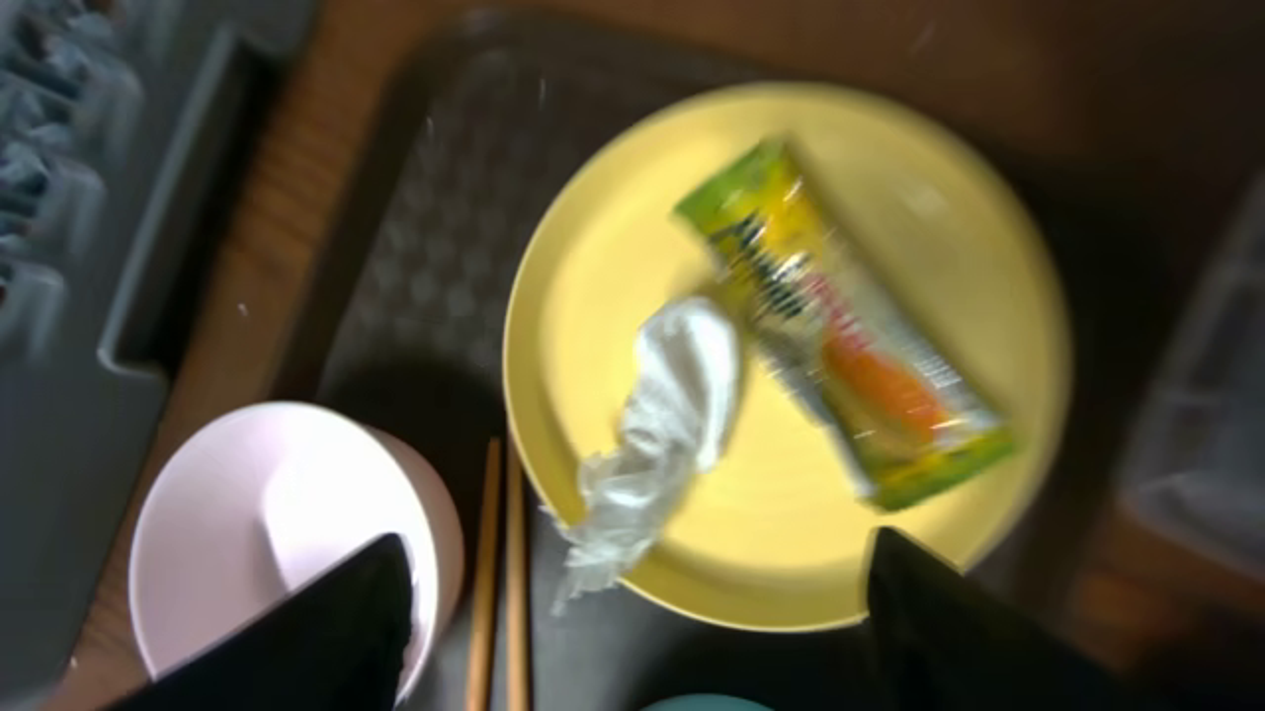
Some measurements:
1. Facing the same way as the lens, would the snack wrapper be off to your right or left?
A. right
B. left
A.
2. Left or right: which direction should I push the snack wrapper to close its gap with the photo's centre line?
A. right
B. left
B.
